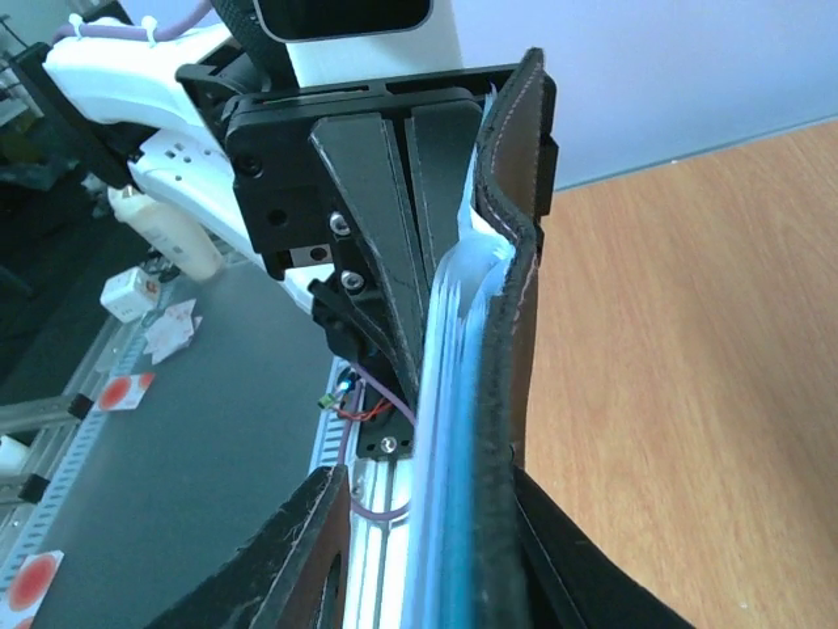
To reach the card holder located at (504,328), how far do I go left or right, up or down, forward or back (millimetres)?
13 millimetres to the right, 34 millimetres up and 1 millimetre forward to get there.

